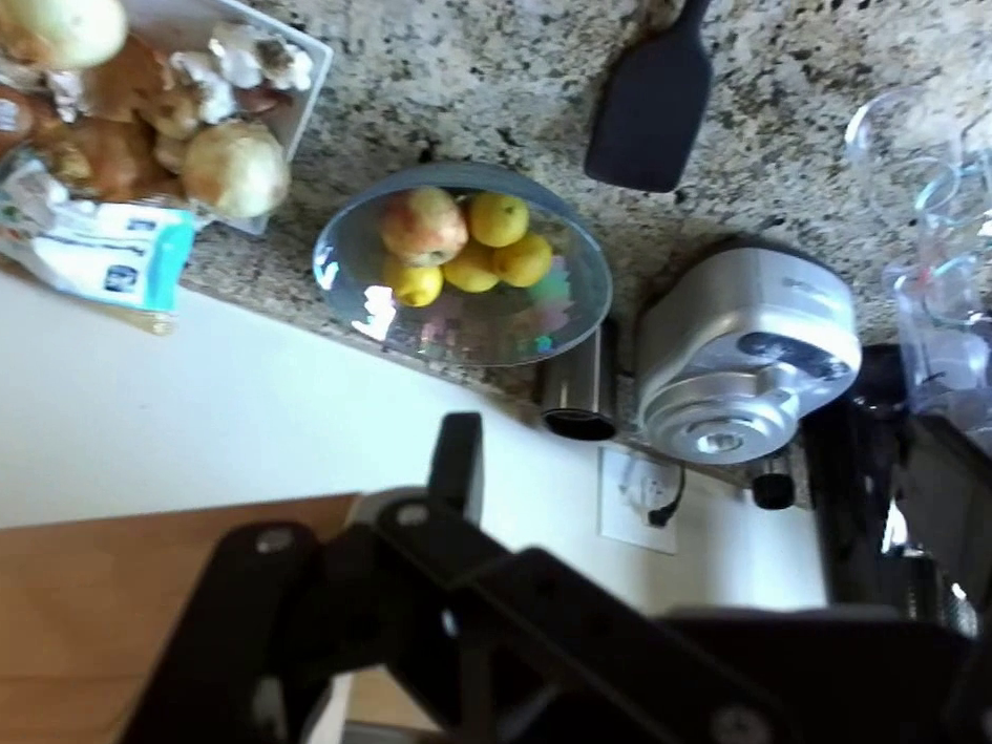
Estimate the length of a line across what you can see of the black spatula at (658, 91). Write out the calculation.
True size ~ 8.8 cm
Edge pixels: (611, 76), (705, 107)
Size in the image = sqrt((705 - 611)**2 + (107 - 76)**2) = 99 px
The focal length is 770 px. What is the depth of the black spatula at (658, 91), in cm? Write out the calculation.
Distance = focal length * true size / size in the image = 770 * 8.8 / 99 = 68.4 cm
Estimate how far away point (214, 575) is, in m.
0.100
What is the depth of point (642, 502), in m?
1.044
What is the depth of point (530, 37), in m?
0.644
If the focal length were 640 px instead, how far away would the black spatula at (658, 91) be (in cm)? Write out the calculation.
Distance = focal length * true size / size in the image = 640 * 8.8 / 99 = 56.9 cm
